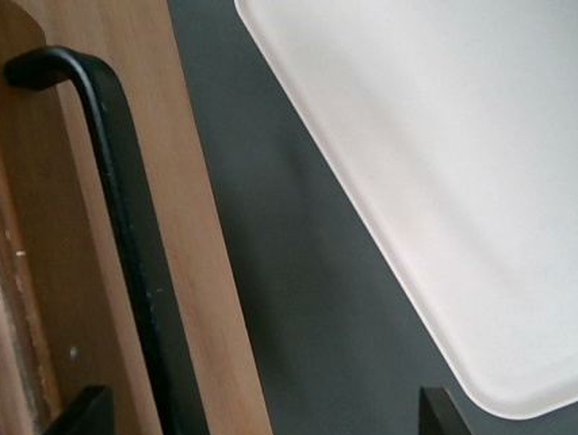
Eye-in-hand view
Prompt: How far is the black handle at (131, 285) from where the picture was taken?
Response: 13.3 centimetres from the camera.

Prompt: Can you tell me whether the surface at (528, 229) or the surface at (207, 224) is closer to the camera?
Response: The surface at (207, 224) is nearer the lens.

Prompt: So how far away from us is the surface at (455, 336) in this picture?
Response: Maybe 36.9 centimetres.

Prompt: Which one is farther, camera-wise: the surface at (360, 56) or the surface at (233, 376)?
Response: the surface at (360, 56)

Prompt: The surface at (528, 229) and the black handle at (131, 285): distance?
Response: It's about 29.0 centimetres.

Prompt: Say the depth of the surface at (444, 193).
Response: Roughly 36.2 centimetres from the viewpoint.

